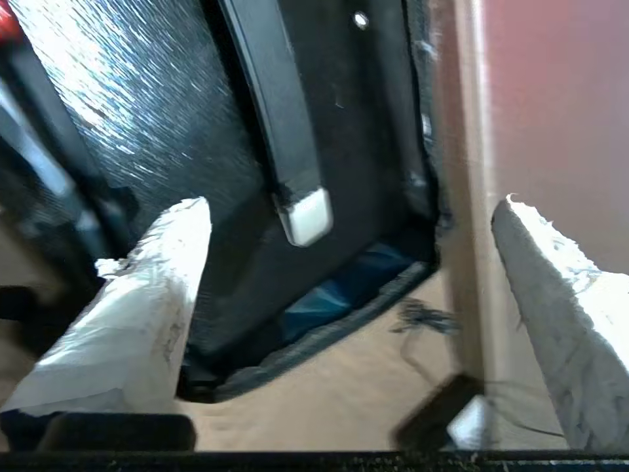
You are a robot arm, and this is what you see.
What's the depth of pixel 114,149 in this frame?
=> approximately 7.3 in
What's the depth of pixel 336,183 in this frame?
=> approximately 10.2 in
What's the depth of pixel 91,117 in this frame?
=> approximately 7.0 in
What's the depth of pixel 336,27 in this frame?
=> approximately 9.4 in
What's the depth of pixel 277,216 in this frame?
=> approximately 9.4 in
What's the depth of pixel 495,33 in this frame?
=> approximately 16.3 in
